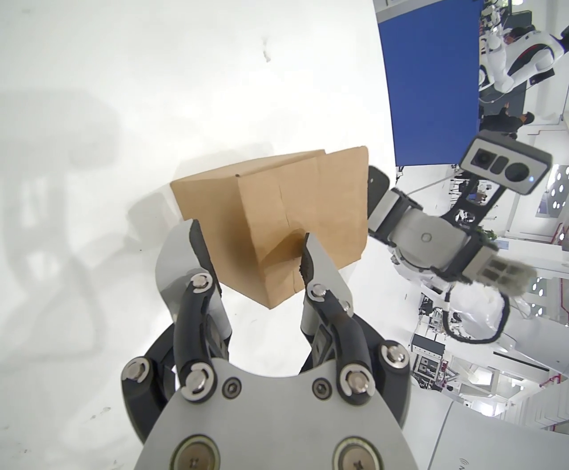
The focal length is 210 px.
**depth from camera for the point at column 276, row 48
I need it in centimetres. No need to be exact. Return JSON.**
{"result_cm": 20}

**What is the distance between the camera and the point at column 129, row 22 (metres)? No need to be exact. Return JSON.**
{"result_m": 0.12}

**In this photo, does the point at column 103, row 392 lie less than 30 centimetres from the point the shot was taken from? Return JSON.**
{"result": true}

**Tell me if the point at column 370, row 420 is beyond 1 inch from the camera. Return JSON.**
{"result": true}

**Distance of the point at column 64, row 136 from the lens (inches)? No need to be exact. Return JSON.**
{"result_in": 4}

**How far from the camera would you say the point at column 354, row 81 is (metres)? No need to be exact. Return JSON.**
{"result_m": 0.31}

